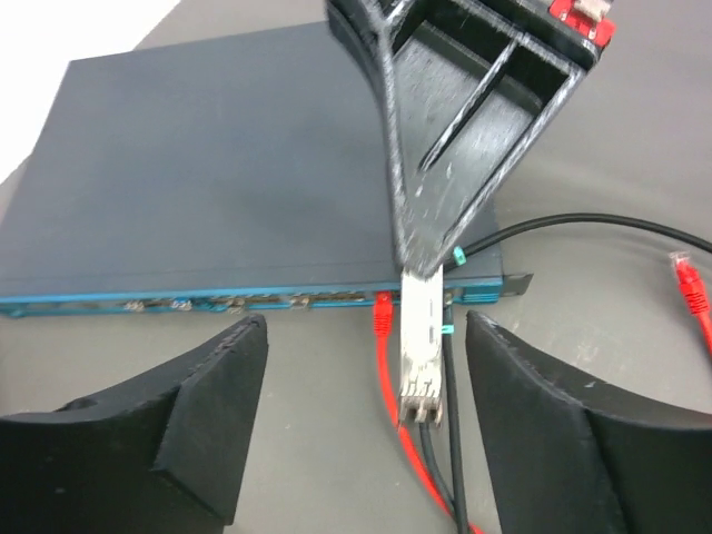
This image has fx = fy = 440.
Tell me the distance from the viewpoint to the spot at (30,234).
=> 385 millimeters.
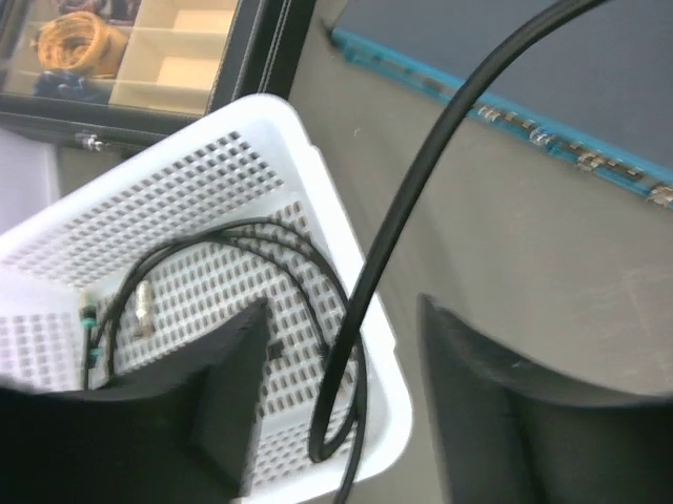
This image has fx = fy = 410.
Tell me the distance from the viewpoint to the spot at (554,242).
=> 317 millimeters.
